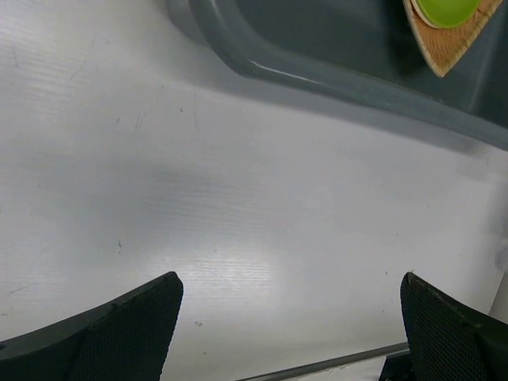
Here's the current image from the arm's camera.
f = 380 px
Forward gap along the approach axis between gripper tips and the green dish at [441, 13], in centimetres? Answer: 36.7 cm
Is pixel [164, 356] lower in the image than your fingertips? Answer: yes
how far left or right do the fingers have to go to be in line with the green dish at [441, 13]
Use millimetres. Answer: 154 mm to the right
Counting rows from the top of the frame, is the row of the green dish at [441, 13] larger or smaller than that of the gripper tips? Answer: smaller
